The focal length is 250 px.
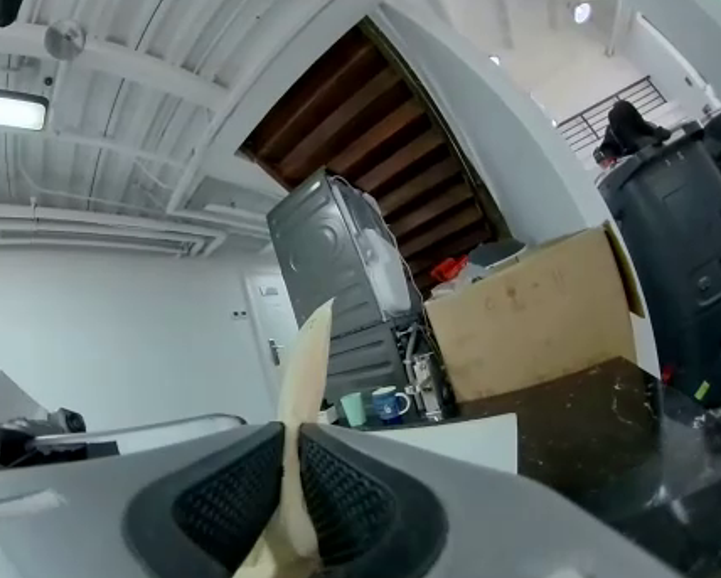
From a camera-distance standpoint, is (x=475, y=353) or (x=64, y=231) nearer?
(x=475, y=353)

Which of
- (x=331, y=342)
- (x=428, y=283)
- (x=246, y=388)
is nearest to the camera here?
(x=331, y=342)

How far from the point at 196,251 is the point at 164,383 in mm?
1395

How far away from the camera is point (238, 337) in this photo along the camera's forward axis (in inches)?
97.17

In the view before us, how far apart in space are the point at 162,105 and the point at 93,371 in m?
2.038

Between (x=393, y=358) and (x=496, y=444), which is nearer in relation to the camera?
(x=496, y=444)

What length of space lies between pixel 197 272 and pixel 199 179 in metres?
1.120

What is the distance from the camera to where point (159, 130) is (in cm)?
127.2

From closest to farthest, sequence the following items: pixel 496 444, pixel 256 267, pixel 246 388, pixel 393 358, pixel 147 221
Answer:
1. pixel 496 444
2. pixel 393 358
3. pixel 147 221
4. pixel 246 388
5. pixel 256 267

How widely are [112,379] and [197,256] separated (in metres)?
1.559

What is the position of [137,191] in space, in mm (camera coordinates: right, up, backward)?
(-1877, 901, -1596)

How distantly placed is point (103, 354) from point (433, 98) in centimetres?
326.6

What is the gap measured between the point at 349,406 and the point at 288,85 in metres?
1.747

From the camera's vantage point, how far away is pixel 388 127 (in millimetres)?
1708

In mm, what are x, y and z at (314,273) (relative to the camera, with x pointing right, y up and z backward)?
(-227, 77, -1251)

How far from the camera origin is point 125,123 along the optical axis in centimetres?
106.7

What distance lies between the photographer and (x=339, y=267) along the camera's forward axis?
1.186m

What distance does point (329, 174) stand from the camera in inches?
49.63

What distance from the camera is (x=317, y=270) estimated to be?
1.242 m

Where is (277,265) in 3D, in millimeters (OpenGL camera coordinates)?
(-1140, 337, -3377)

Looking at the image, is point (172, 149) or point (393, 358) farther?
point (172, 149)

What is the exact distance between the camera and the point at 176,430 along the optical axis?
79 millimetres

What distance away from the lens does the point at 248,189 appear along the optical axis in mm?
2159
